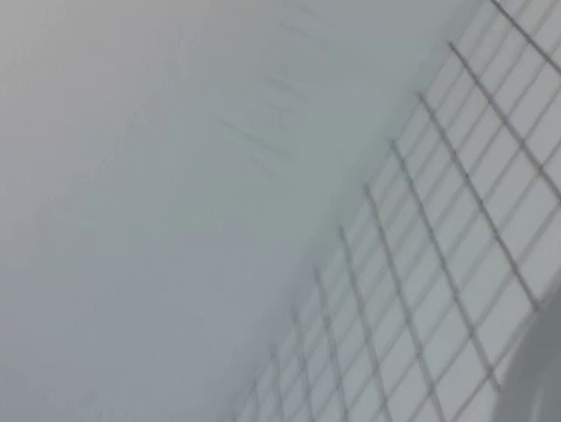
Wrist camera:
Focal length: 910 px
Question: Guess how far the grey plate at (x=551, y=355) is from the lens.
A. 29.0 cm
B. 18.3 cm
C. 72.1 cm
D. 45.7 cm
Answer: D

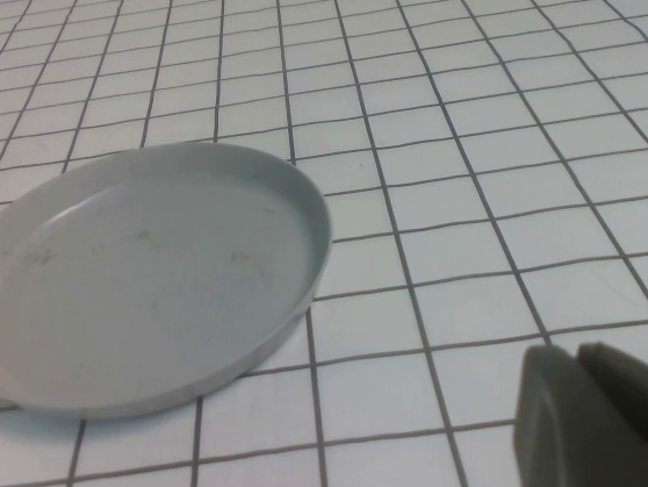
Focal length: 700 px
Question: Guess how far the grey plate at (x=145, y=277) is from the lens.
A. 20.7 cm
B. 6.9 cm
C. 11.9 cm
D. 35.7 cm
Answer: D

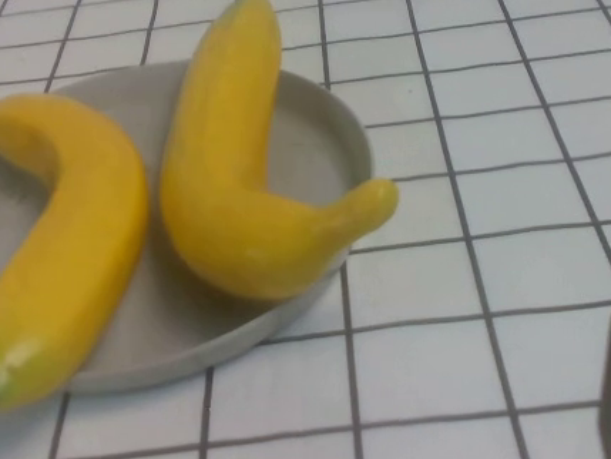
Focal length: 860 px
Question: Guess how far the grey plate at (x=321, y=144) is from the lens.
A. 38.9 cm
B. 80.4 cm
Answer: A

